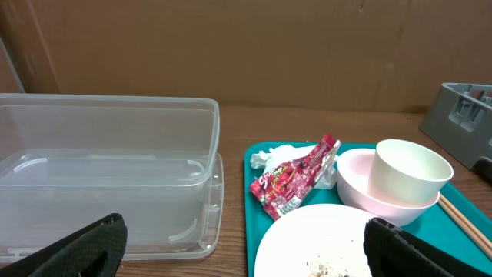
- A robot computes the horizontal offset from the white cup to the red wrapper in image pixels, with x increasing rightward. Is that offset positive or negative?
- negative
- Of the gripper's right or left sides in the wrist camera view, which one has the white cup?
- right
